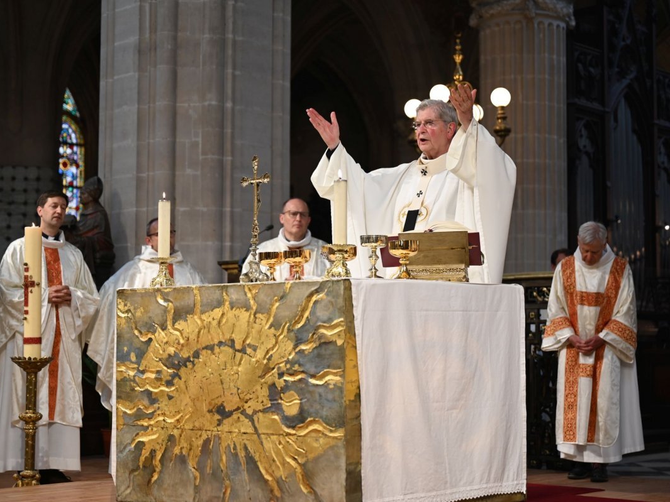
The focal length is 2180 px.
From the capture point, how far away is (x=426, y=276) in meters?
8.92

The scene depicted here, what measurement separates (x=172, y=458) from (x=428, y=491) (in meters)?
1.10

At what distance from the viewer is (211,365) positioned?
843 cm

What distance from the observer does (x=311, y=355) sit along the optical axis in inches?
309

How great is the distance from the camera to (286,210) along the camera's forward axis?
14540mm

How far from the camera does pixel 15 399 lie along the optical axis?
14.9 meters

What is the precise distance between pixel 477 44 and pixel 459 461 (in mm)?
31513

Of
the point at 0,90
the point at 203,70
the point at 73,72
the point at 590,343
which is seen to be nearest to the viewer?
the point at 590,343

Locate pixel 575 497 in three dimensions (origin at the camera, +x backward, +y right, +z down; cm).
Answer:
(-1173, 129, 132)

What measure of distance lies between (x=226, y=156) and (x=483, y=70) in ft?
29.5

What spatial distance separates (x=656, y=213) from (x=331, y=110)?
55.9 ft

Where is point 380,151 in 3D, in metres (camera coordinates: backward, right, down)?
(-46.25, 0.97, -2.10)

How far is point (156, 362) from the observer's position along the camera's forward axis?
29.1 ft

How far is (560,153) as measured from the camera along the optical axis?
88.3ft

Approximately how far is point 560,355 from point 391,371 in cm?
714

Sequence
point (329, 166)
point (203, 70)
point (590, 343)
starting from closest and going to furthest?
point (329, 166) < point (590, 343) < point (203, 70)

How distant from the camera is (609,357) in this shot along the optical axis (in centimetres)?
1458

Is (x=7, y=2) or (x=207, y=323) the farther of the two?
(x=7, y=2)

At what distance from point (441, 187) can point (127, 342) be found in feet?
6.90

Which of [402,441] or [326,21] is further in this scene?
[326,21]

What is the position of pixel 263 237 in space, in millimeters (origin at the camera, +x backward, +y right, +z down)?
(-19315, -628, -122)

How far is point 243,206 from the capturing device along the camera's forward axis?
1889cm

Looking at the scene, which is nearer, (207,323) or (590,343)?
(207,323)
